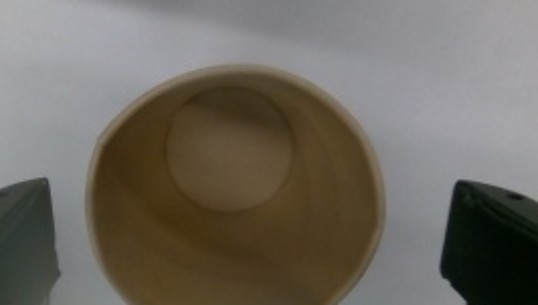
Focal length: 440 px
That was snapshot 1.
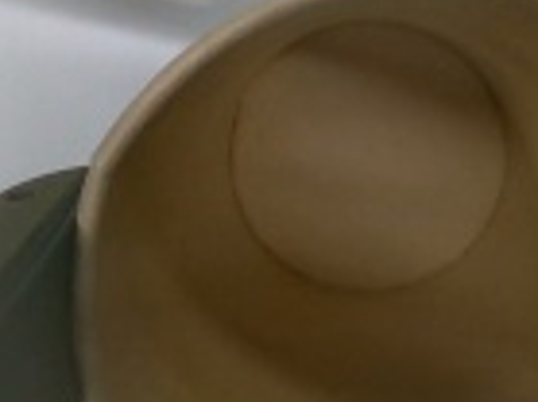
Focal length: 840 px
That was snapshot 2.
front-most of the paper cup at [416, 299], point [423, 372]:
Point [423, 372]
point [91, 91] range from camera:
14.4 inches
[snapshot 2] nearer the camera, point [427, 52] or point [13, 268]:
Point [13, 268]
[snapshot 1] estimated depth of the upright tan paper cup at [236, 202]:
7.4 inches
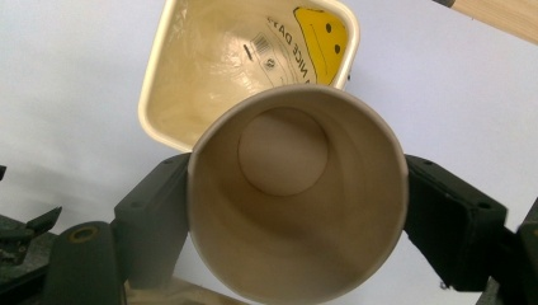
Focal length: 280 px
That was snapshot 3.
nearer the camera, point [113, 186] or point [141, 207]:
Point [141, 207]
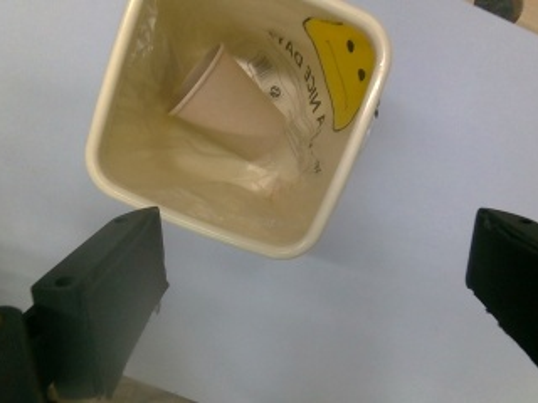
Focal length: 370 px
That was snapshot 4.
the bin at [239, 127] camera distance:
11.9 inches
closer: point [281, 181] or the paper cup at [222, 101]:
The paper cup at [222, 101]
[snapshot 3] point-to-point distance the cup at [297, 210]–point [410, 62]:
12.4 inches
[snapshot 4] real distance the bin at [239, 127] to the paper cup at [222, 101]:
1.0 inches
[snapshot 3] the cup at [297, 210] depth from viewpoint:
5.6 inches
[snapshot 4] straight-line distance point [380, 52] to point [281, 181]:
6.7 inches
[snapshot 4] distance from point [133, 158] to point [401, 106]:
9.9 inches
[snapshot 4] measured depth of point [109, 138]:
9.5 inches
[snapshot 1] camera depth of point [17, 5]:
6.5 inches
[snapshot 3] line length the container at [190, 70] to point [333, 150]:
9.2 inches
